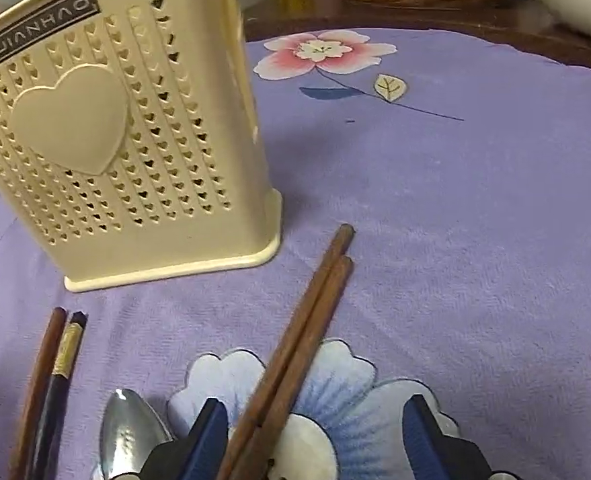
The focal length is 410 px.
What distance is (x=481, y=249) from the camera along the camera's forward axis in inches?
7.18

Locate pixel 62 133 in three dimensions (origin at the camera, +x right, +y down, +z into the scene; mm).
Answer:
(-96, -47, 149)

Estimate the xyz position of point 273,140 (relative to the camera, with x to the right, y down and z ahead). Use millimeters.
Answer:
(-16, -73, 296)

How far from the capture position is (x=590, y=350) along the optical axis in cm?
13.0

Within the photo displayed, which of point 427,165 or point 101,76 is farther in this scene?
point 427,165

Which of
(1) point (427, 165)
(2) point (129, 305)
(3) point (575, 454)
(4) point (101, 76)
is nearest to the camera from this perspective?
(3) point (575, 454)

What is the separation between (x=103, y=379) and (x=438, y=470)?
153mm

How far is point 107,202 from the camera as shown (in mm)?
178

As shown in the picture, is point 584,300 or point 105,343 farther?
point 105,343

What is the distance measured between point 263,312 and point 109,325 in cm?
8.3

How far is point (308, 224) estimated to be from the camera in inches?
8.64

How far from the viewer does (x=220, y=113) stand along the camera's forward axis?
152 millimetres

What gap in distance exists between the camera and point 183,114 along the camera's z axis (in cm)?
14.9

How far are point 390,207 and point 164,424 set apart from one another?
0.506 ft

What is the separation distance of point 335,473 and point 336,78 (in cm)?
33.5

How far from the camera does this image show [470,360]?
0.470 ft

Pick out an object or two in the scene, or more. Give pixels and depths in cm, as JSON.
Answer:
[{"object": "metal spoon", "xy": [128, 438], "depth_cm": 12.6}, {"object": "wooden counter", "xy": [452, 15], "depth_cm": 54.3}, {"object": "round table", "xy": [552, 262], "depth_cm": 16.7}]

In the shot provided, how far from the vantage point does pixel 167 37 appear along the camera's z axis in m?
0.13
